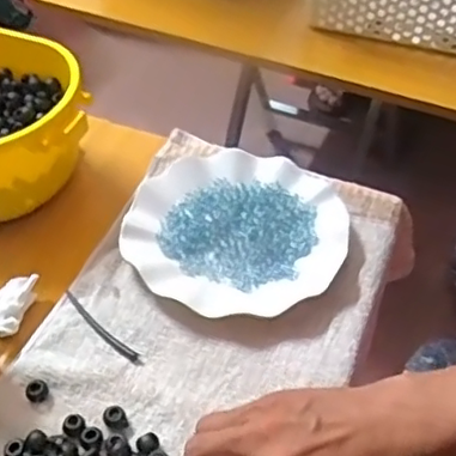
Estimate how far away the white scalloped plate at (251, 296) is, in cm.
61.9
